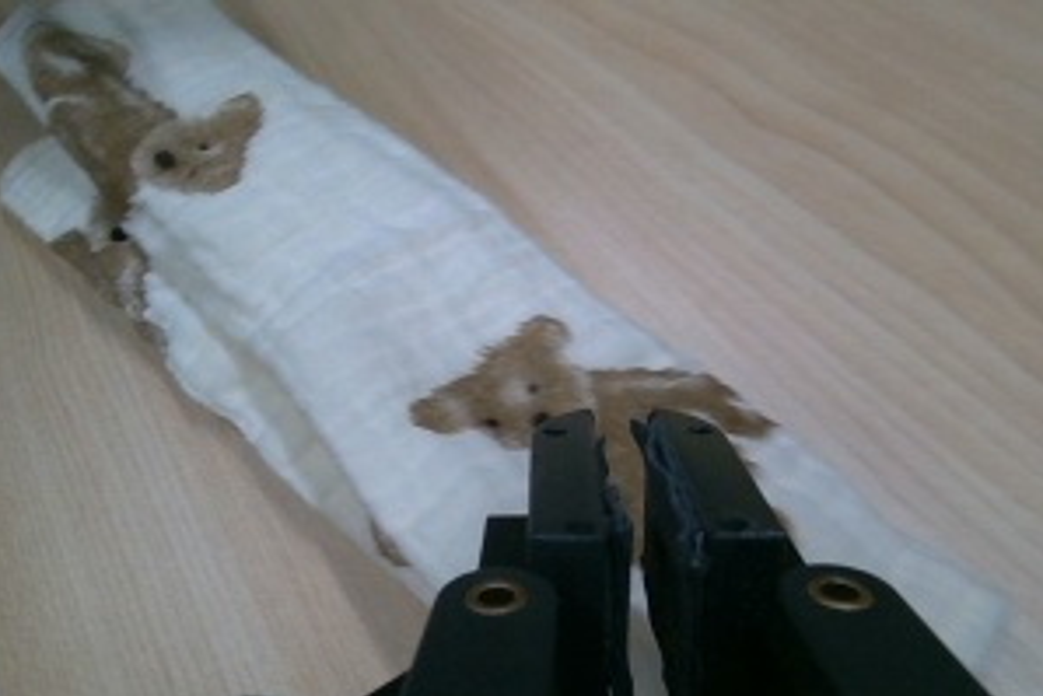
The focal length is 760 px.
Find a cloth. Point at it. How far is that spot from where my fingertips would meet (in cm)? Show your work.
Where the fingertips would meet: pixel (614, 477), depth: about 11.2 cm
Cloth: pixel (362, 320), depth: about 16.0 cm
Ahead = object depth - fingertip depth = 16.0 - 11.2 = 4.8 cm
Right of the fingertips: about -4.9 cm
Down from the fingertips: about -3.0 cm
Straight-line distance = sqrt(ahead^2 + right^2 + down^2) = sqrt(4.8^2 + (-4.9)^2 + (-3.0)^2) = 7.5 cm
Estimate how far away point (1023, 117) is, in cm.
20.4
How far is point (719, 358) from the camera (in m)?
0.17
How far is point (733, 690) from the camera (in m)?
0.08
